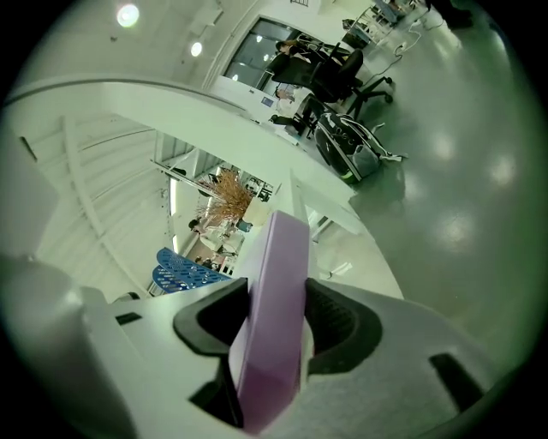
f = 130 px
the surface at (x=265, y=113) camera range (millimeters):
4415
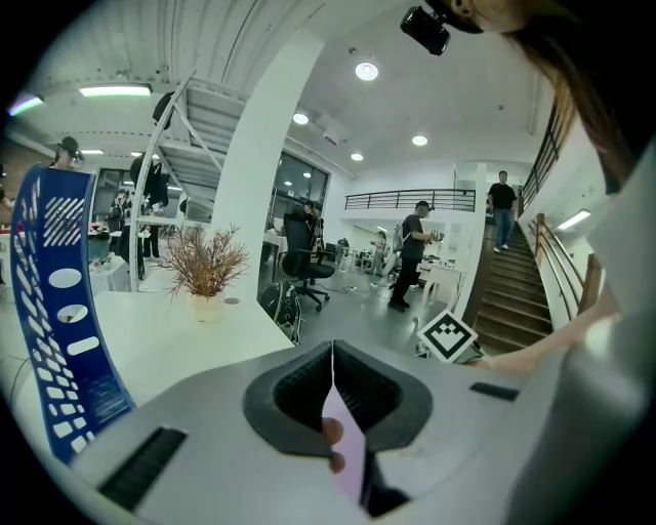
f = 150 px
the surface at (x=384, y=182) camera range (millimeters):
6261
